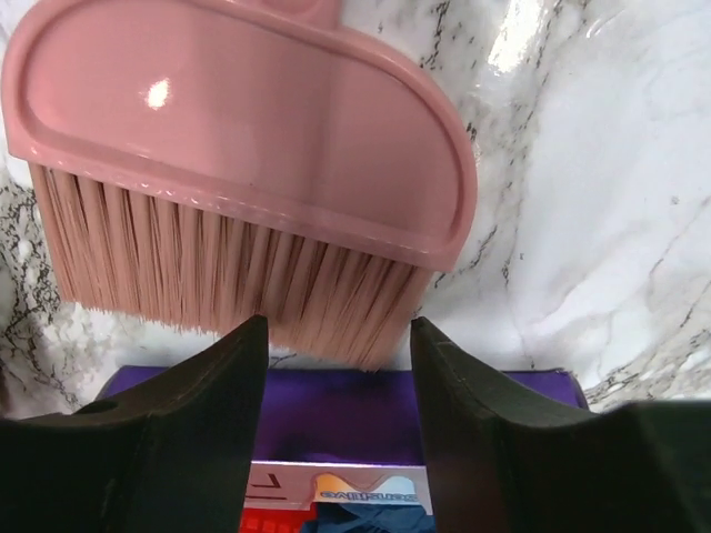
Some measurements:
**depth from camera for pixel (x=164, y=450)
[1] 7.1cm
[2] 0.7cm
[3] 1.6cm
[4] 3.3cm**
[1]

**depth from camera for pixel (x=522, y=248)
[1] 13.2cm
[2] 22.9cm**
[1]

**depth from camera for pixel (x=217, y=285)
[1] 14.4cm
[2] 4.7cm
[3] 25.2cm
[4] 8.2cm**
[1]

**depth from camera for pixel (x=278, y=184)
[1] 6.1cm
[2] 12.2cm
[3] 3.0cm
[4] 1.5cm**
[2]

